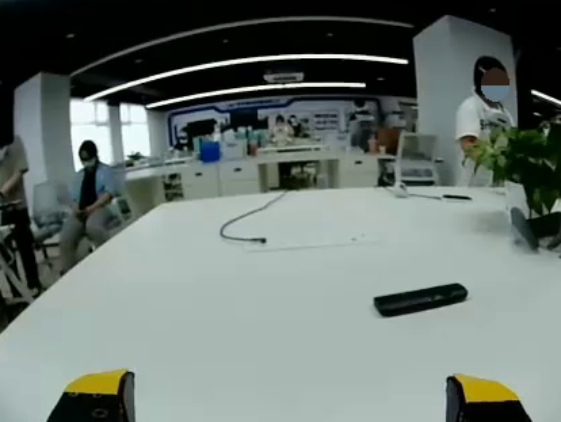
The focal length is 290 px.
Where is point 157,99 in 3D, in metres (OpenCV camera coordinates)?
(-2.280, -2.089, 4.709)

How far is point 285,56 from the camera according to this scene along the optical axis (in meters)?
4.139

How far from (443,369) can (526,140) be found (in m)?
0.641

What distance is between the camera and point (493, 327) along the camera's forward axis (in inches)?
11.14

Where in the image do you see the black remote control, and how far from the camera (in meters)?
(420, 299), 0.363 meters

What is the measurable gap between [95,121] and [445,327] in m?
4.716

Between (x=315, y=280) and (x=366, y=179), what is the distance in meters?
2.290

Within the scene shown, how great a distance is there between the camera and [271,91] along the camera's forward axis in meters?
4.713

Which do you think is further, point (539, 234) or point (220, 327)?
point (539, 234)

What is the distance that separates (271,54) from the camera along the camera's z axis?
4141 mm

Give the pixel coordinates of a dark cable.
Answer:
(226,236)

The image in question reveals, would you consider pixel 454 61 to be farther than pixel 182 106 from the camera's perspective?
No

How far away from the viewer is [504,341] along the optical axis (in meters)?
0.254

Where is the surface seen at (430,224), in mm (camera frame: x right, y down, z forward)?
(395, 31, 685)

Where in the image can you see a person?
(483, 116)

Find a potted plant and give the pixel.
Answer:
(539,170)

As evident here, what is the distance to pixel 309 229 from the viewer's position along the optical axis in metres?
0.714

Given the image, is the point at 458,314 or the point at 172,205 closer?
the point at 458,314

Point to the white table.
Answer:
[252,333]

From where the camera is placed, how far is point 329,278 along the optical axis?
47.3 cm

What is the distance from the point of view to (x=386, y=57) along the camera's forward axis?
13.437ft

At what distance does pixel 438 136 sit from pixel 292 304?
3.099m
